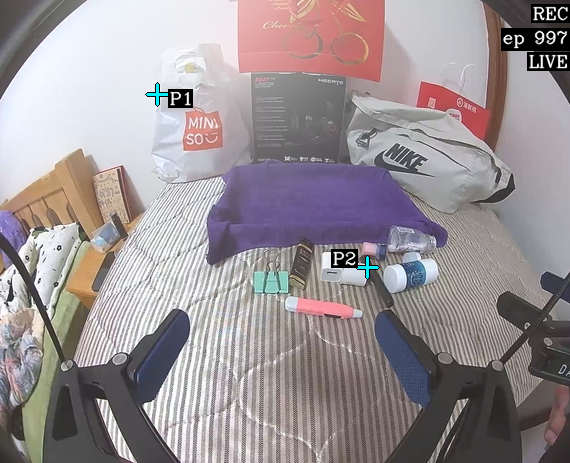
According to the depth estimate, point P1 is 46.7 cm from the camera.
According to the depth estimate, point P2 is 26.7 cm from the camera.
